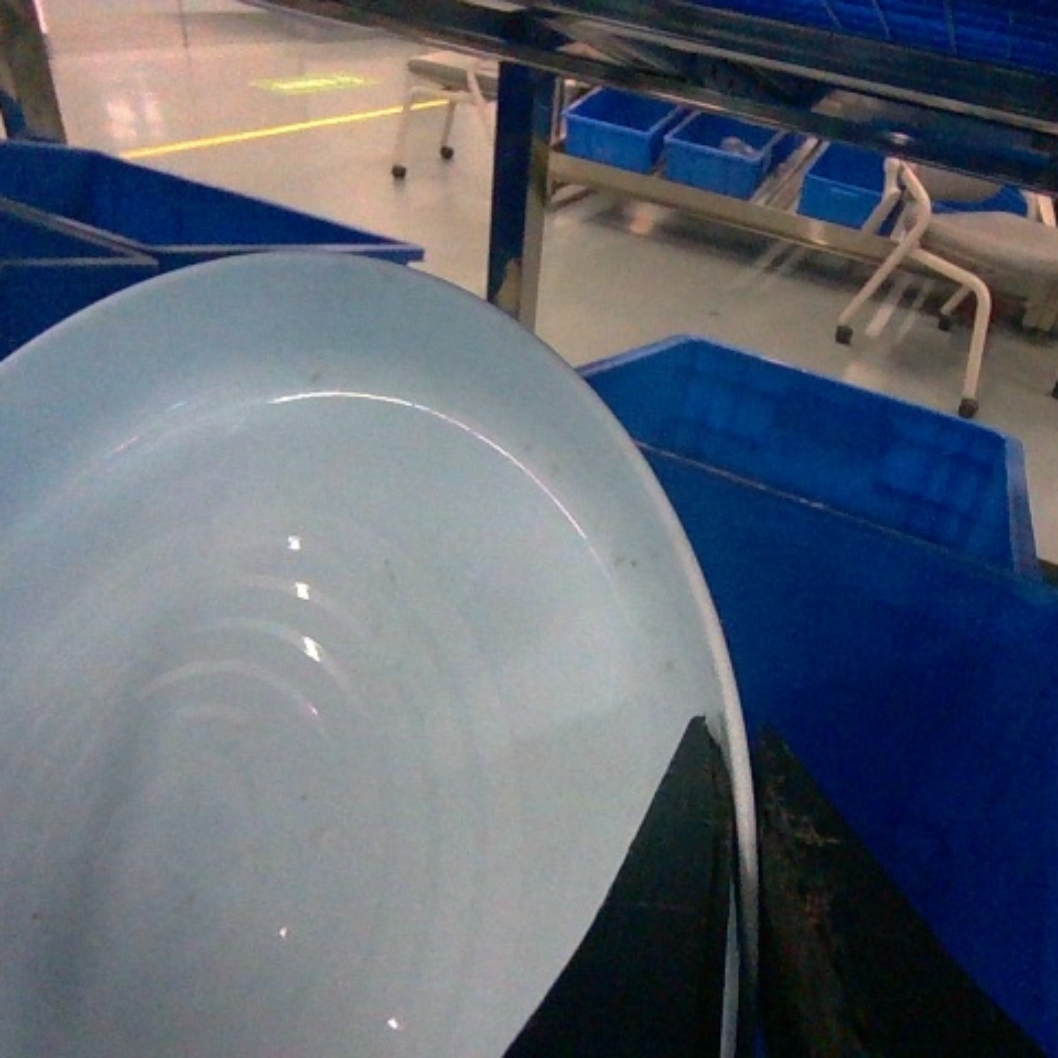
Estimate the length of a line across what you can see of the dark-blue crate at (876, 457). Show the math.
Physical span: about 33.0 cm
Opposite edges: (596, 363), (1028, 509)
Apparent span = sqrt((1028 - 596)^2 + (509 - 363)^2) = 456 px
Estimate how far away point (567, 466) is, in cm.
11.4
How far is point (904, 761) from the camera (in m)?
0.440
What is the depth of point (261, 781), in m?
0.128
